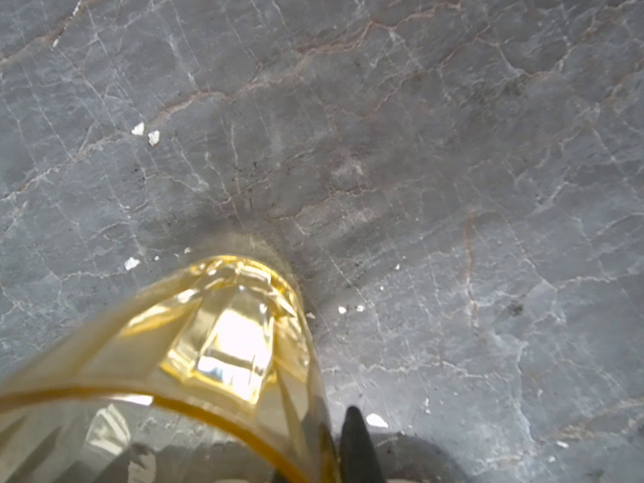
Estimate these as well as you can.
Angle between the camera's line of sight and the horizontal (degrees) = 78°
